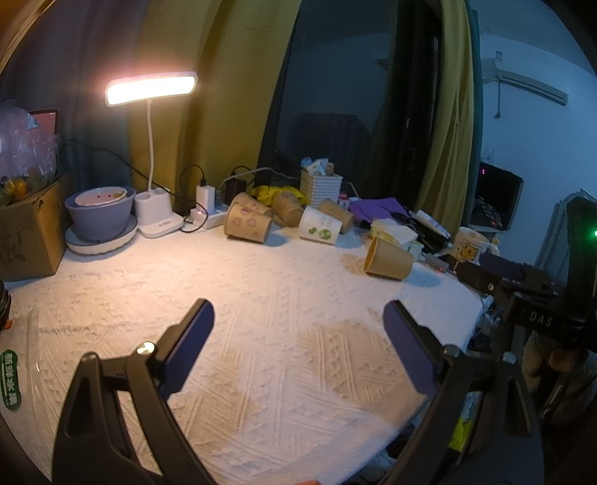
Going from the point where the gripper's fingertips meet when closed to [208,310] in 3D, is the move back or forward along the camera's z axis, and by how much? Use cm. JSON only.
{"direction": "back", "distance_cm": 2.6}

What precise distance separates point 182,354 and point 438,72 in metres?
1.468

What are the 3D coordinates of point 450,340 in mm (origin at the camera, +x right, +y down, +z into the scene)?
(233, 150, 263)

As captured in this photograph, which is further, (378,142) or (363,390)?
(378,142)

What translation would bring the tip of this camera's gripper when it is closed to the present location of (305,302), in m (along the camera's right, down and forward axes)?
(0.012, 0.053, 0.191)

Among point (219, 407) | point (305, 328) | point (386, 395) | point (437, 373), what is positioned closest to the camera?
point (437, 373)

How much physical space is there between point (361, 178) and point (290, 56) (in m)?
0.700

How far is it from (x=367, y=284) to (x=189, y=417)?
1.101ft

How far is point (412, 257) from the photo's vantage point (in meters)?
0.385

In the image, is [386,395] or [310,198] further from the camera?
[310,198]

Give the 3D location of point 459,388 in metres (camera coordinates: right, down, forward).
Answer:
(0.053, 0.048, 0.048)

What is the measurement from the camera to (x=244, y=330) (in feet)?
0.834

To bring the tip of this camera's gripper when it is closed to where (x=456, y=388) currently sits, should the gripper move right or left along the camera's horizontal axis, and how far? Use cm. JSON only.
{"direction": "right", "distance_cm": 5.2}

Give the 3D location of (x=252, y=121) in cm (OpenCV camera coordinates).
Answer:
(-11.3, -30.4, 51.8)

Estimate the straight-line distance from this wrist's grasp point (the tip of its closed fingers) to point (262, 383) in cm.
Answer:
12.9

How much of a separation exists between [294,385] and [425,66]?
1.486m

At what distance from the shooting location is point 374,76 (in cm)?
84.9

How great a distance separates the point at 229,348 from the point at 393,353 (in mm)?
199

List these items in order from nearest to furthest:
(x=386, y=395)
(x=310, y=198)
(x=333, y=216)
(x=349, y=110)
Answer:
1. (x=386, y=395)
2. (x=333, y=216)
3. (x=310, y=198)
4. (x=349, y=110)

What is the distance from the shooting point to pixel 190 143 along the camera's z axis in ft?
1.524

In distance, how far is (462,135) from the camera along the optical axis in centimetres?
90.2

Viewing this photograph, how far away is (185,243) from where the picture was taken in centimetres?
41.3

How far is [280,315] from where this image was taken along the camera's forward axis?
0.955ft

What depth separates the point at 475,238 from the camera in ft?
1.494

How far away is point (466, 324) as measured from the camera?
0.295m

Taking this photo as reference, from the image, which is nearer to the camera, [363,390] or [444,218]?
[363,390]

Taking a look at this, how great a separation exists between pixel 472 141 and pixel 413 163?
16.05 inches
